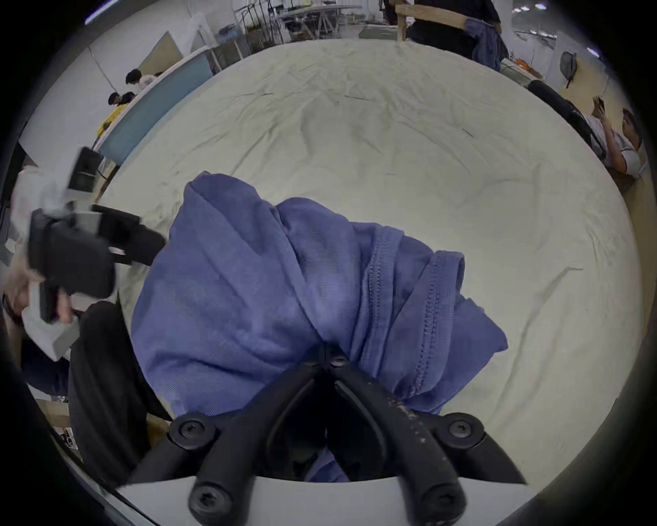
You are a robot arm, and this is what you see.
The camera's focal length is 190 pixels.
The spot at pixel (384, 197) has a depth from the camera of 14.1 cm.
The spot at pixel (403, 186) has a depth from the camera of 14.1 cm.
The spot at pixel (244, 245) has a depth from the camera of 10.2 cm.
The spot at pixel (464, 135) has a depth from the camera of 15.3 cm.
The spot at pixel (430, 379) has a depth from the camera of 7.3 cm.
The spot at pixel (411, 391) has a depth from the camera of 7.4 cm.
